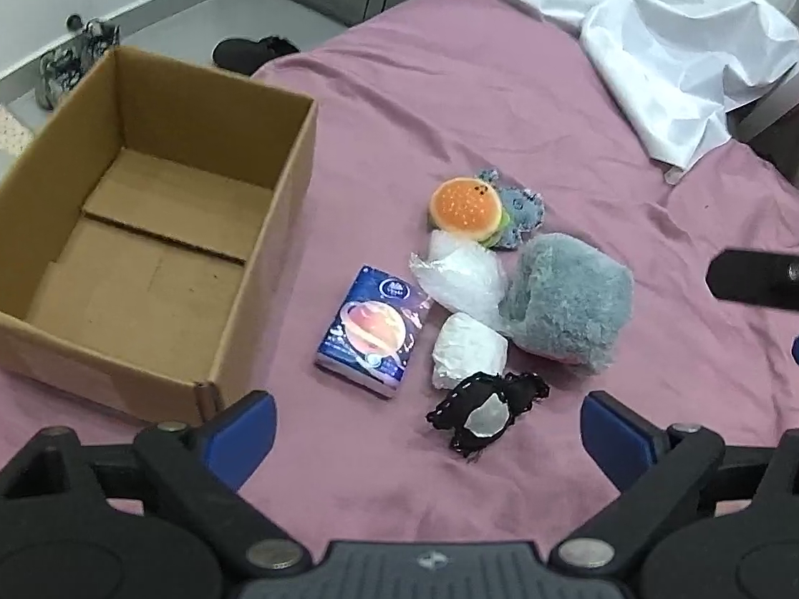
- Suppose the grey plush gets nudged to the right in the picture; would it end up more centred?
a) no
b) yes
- a) no
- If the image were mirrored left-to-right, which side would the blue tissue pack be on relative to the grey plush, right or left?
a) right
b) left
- a) right
